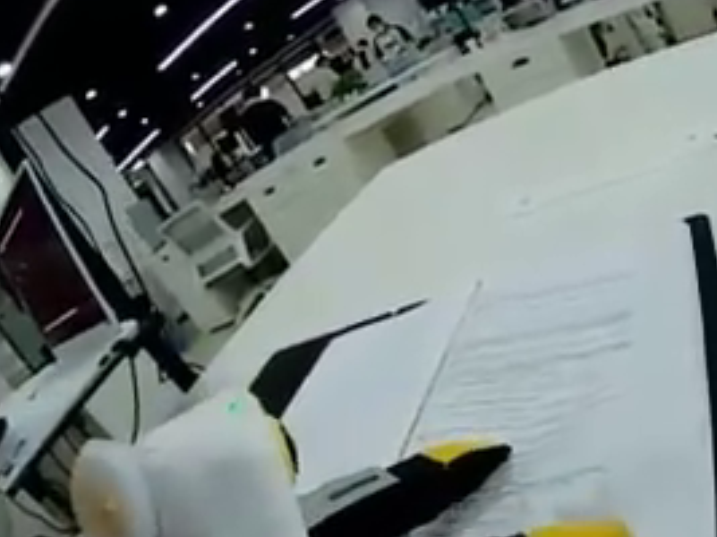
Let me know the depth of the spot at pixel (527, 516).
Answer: 23.3 cm from the camera.
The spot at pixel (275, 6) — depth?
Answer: Looks like 607.4 cm.
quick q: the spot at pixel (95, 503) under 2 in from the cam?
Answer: No
